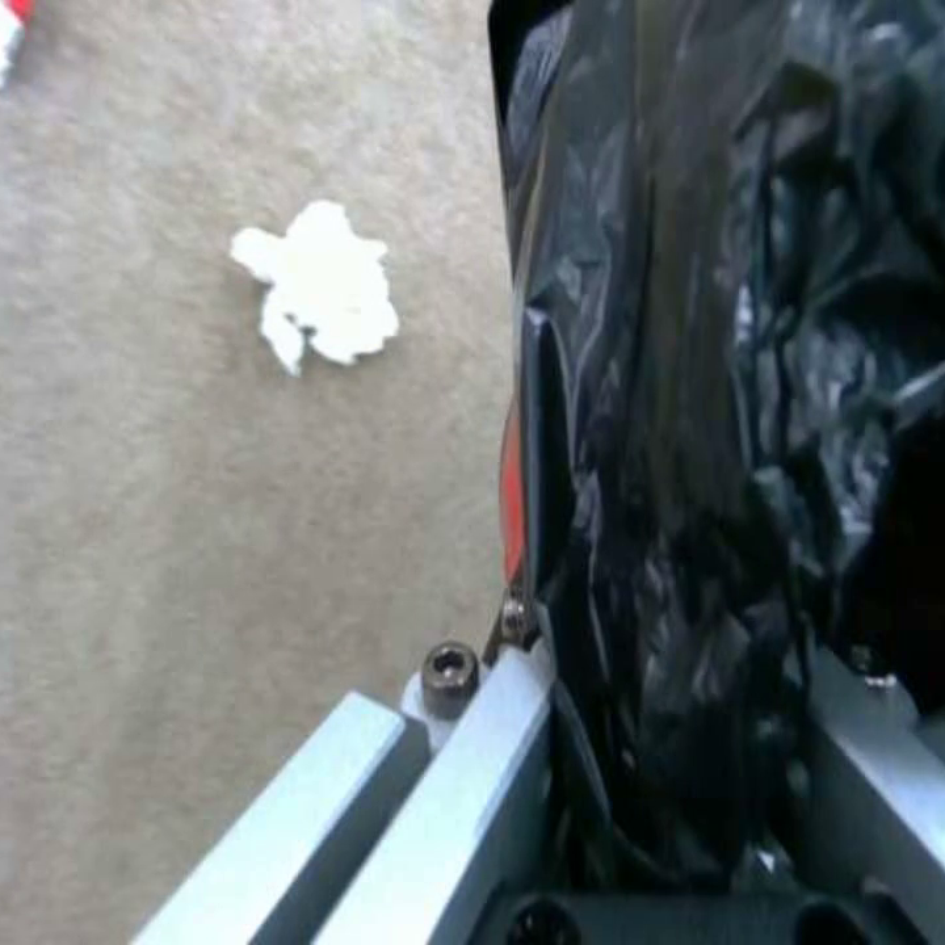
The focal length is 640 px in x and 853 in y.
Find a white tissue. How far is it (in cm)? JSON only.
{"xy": [324, 303], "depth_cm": 38.2}
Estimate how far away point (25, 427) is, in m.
0.310
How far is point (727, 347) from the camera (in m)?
0.088
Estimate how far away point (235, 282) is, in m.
0.380
